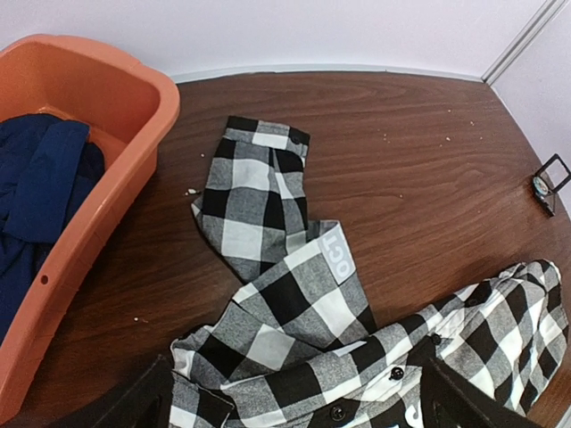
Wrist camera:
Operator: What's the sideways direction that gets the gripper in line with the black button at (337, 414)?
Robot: Right
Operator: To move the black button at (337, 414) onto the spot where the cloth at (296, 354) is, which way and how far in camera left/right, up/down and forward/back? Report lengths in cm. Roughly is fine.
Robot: Left by 3 centimetres; up by 4 centimetres; forward by 4 centimetres
